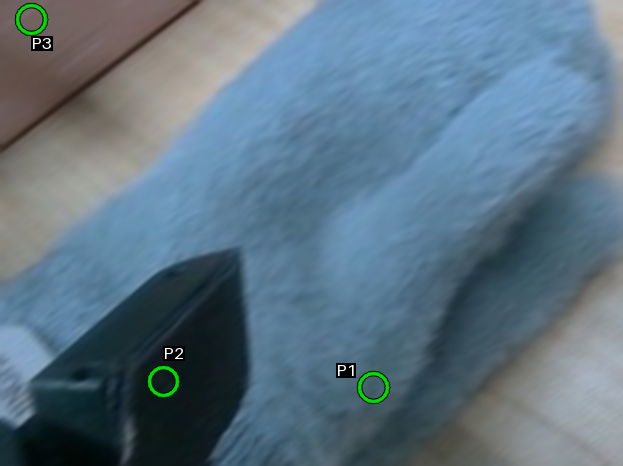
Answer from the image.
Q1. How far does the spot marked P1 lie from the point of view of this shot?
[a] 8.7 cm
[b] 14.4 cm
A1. [b] 14.4 cm

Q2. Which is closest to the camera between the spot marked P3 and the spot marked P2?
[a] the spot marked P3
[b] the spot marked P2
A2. [b] the spot marked P2

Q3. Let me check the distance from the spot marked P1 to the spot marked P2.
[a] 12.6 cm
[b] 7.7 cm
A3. [b] 7.7 cm

